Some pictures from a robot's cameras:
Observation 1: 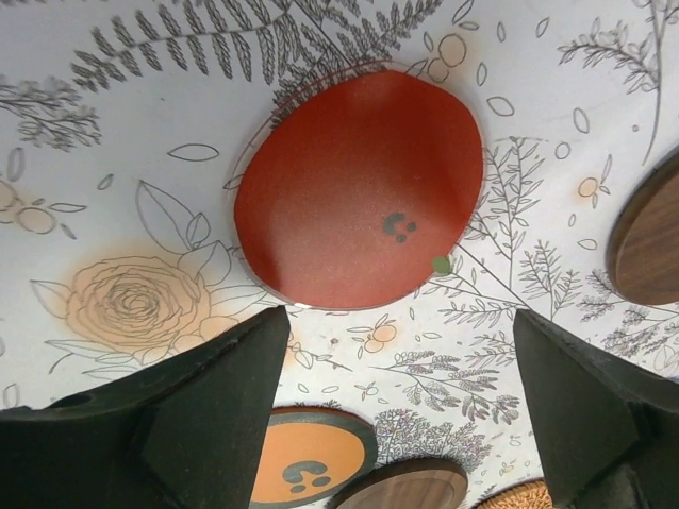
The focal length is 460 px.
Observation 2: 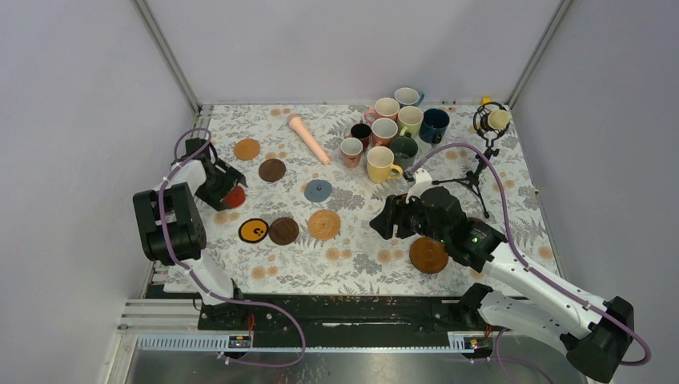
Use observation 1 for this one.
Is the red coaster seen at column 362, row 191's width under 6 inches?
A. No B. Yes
B.
